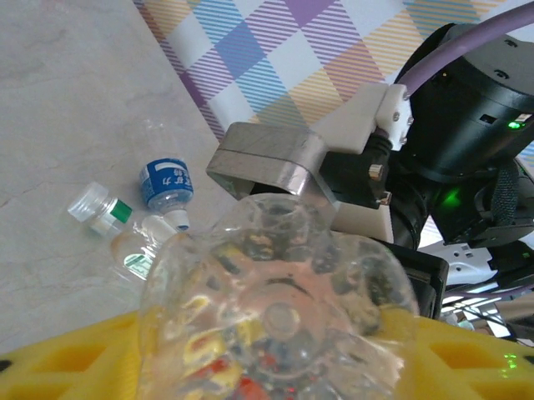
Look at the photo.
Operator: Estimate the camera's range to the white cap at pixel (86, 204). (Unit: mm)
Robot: roughly 317 mm
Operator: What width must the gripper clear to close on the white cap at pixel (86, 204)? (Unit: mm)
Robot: roughly 20 mm
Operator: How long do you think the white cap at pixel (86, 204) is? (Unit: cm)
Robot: roughly 3.9 cm
